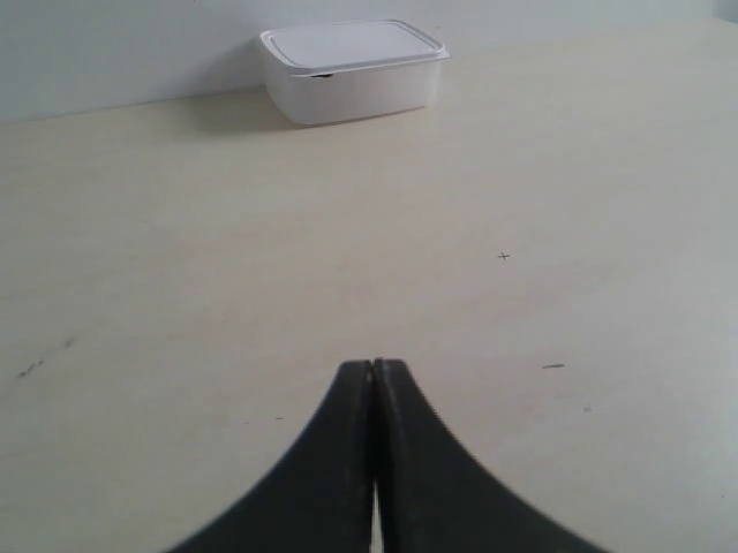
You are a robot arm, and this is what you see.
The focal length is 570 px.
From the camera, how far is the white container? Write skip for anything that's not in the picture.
22.4in

